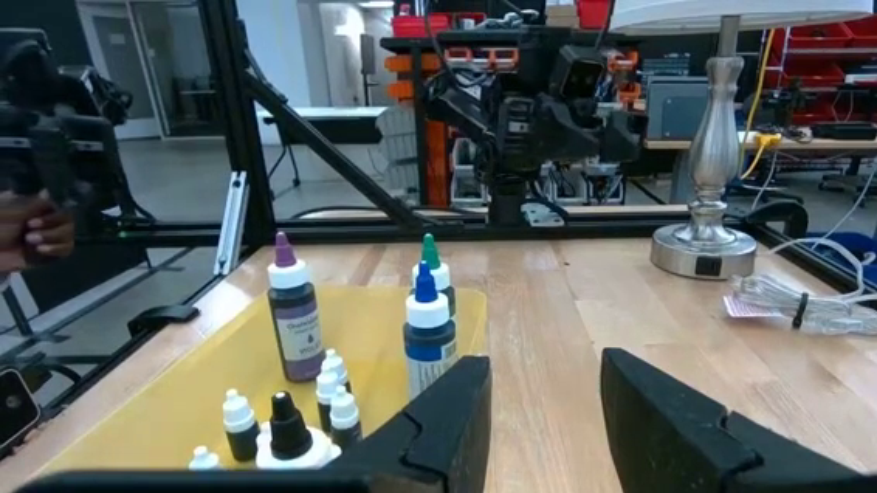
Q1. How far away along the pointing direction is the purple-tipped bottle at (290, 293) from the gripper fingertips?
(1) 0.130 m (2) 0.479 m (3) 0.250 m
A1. (3)

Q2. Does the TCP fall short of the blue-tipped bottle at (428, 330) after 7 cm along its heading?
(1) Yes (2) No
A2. (1)

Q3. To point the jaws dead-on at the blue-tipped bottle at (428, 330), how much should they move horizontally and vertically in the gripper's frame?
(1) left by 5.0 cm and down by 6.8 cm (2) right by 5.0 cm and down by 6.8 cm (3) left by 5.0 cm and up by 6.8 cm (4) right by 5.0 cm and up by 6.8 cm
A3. (1)

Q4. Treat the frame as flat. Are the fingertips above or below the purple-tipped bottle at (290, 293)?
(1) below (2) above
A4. (1)

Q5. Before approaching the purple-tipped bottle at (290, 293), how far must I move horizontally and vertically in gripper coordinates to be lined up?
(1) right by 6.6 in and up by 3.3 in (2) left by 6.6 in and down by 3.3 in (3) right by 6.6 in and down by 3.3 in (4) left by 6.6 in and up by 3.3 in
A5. (2)

